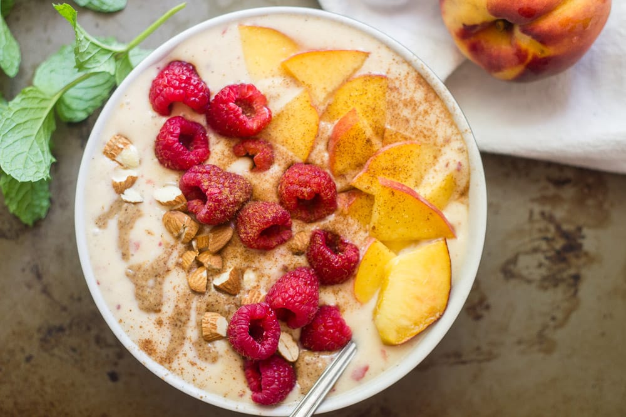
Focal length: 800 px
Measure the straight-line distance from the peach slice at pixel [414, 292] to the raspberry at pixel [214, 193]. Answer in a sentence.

Taking depth into account, the peach slice at pixel [414, 292] and the raspberry at pixel [214, 193] are 0.082 metres apart.

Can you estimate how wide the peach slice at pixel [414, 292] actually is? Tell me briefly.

The peach slice at pixel [414, 292] measures 0.025 metres across.

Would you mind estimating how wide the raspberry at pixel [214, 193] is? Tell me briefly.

Edge to edge, the raspberry at pixel [214, 193] spans 0.021 metres.

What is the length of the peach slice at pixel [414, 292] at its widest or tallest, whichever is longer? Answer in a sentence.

Along its longest axis, the peach slice at pixel [414, 292] measures 0.044 metres.

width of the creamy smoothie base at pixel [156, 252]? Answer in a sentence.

The creamy smoothie base at pixel [156, 252] is roughly 0.146 metres across.

